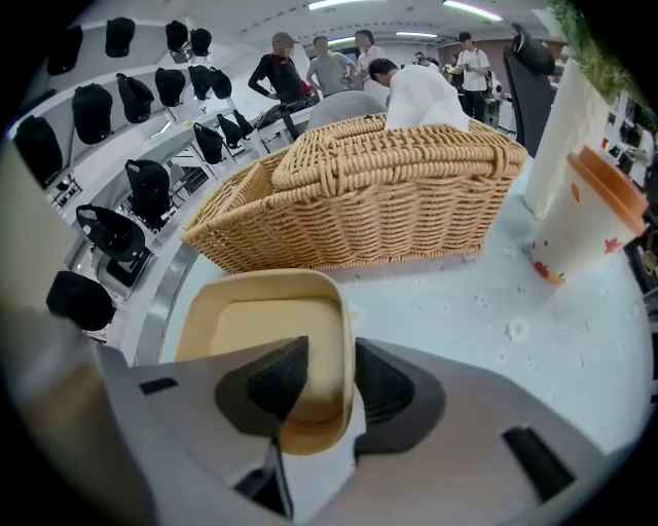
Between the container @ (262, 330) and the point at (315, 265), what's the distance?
8.3 centimetres
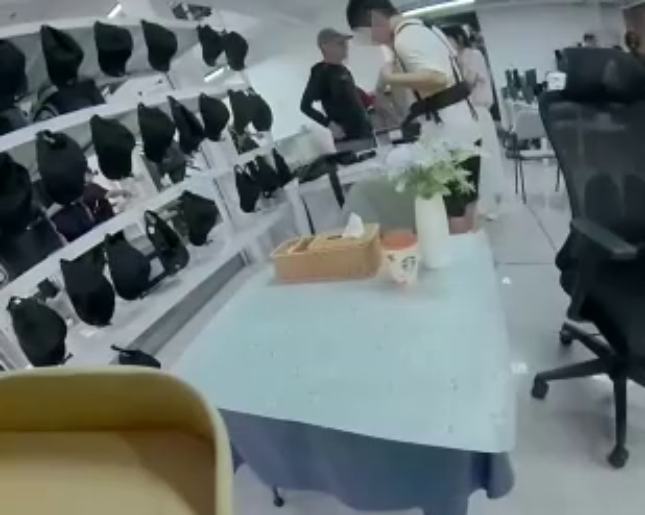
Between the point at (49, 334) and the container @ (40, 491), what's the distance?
87.0 centimetres
